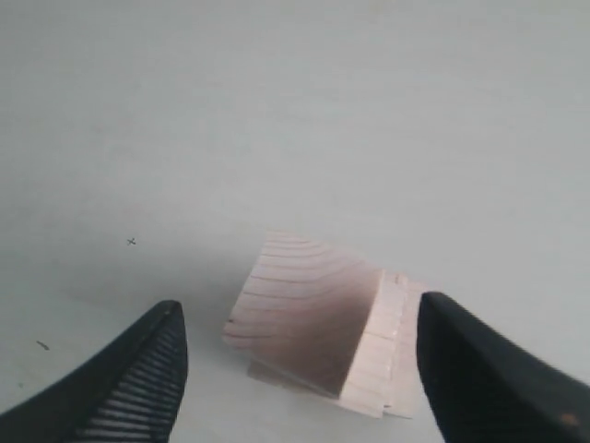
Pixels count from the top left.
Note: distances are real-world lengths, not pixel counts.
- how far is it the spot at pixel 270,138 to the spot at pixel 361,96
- Just about 3.9 in.
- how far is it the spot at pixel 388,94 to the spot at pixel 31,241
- Just about 14.1 in.
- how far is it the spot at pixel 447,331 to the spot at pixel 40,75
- Just about 21.1 in.
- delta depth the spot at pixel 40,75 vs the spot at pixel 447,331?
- It's 15.9 in farther away.
